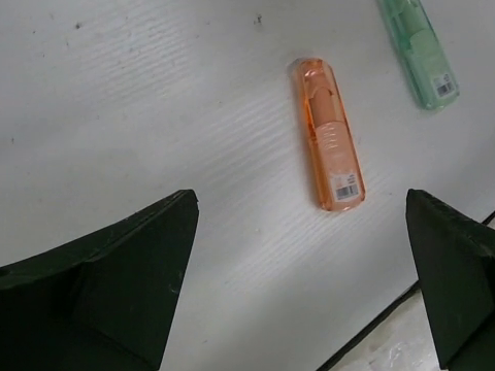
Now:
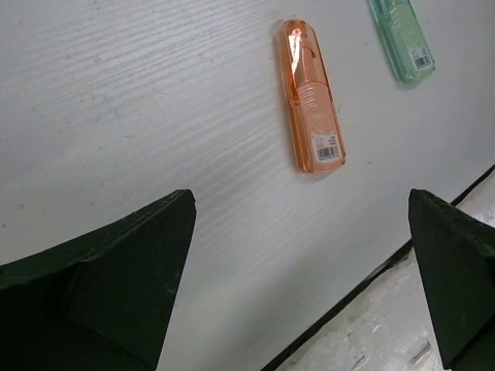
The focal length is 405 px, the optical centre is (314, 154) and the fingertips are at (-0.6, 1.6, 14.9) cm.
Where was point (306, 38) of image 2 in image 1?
[324, 77]
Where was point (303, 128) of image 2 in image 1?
[322, 168]
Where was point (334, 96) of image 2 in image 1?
[352, 131]
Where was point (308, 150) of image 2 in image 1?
[327, 191]
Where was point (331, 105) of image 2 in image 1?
[350, 142]
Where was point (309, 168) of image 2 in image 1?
[328, 207]
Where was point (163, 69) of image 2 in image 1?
[177, 110]
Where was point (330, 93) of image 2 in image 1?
[348, 129]
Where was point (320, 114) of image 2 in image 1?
[339, 154]
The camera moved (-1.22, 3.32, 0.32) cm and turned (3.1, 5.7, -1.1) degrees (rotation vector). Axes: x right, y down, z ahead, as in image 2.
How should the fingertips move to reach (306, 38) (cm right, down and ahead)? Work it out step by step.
Same point in image 1: (324, 77)
Lens distortion: small
With the camera's turn undone = (324, 77) rotated by (-3.1, -5.7, 1.1) degrees = (285, 99)
Shift in y = 99 − 38 = 61 px
Pixels from centre = 99 − 154 = -55 px
Depth = (focal length × move down − pixels from centre × move ahead) / shift = (405 × 3.32 − (-55) × 0.32) / 61 = (1344.6 − (-17.6)) / 61 = 1362.2 / 61 = 22.3 cm
Right of the camera = (x − centre x) × depth / focal length = (306 − 314) × 22.3 / 405 = -0.4 cm
Down from the camera = (y − centre y) × depth / focal length = (38 − 154) × 22.3 / 405 = -6.4 cm
From the fingertips = (right, down, depth) − fingertips = (-0.4, -6.4, 22.3) − (-0.6, 1.6, 14.9) = (0.2, -8.0, 7.4) cm
Between the fingers? no
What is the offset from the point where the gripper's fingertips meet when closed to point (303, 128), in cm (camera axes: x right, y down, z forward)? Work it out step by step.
Same point in image 1: (322, 168)
Lens distortion: small
With the camera's turn undone = (322, 168) rotated by (-3.1, -5.7, 1.1) degrees = (281, 190)
Shift in y = 190 − 128 = 62 px
Pixels from centre = 190 − 154 = 36 px
Depth = (focal length × move down − pixels from centre × move ahead) / shift = (405 × 3.32 − 36 × 0.32) / 62 = (1344.6 − 11.52) / 62 = 1333.08 / 62 = 21.5 cm
Right of the camera = (x − centre x) × depth / focal length = (303 − 314) × 21.5 / 405 = -0.6 cm
Down from the camera = (y − centre y) × depth / focal length = (128 − 154) × 21.5 / 405 = -1.4 cm
From the fingertips = (right, down, depth) − fingertips = (-0.6, -1.4, 21.5) − (-0.6, 1.6, 14.9) = (0.0, -3.0, 6.6) cm
Between the fingers? no
